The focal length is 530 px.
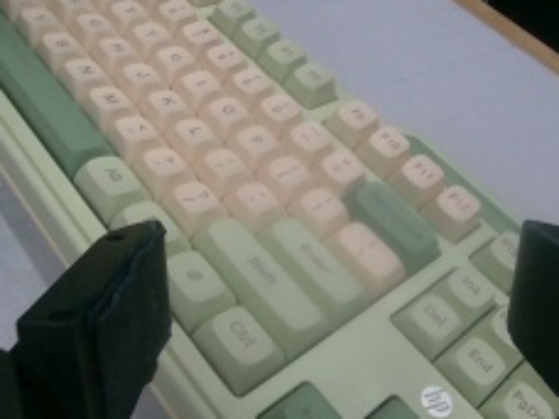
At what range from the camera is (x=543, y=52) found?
47.0 cm

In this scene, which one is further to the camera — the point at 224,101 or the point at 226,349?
the point at 224,101

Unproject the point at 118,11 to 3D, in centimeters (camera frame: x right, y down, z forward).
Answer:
(-7.1, -8.8, 24.4)

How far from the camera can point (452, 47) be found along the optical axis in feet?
1.288

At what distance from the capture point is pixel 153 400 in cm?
15.9

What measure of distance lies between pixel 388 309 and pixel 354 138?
0.078 m

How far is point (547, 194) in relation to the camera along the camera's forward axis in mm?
295

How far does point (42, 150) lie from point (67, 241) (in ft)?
0.125

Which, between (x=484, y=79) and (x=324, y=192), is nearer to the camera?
(x=324, y=192)

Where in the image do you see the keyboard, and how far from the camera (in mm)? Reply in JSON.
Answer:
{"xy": [150, 82], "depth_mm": 216}

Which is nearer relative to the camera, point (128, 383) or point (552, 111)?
point (128, 383)

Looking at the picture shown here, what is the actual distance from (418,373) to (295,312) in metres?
0.043

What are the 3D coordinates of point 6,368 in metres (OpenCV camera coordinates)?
(-0.034, 0.020, 0.067)

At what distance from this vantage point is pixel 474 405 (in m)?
0.158

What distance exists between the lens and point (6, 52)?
209 mm

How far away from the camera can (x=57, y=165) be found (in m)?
0.185

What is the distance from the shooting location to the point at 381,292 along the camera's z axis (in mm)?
176

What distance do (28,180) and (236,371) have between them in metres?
0.098
